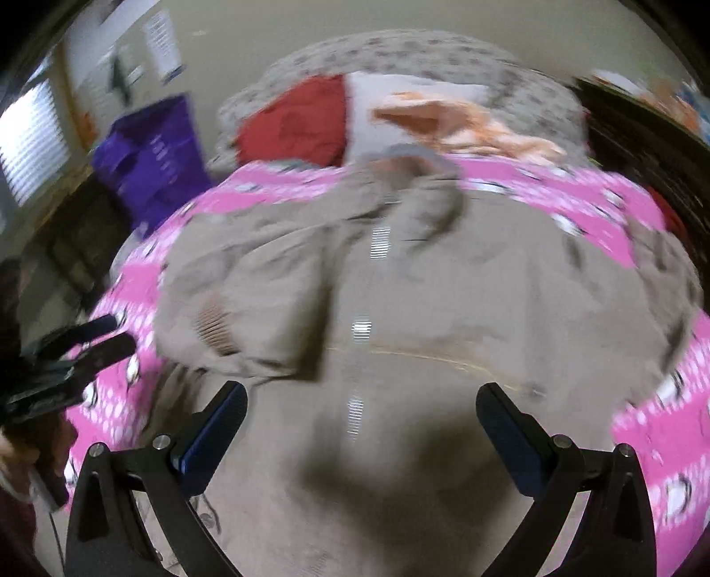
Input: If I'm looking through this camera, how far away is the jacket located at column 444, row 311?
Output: 20.6 cm
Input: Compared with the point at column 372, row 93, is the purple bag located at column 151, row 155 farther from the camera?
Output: no
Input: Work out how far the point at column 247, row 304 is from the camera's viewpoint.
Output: 23.4 cm
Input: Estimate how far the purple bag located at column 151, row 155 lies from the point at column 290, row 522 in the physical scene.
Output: 74.5 cm
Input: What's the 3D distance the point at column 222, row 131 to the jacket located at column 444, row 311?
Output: 105.6 cm
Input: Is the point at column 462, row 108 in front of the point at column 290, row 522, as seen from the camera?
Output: no
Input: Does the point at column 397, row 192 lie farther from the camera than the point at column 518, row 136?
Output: no
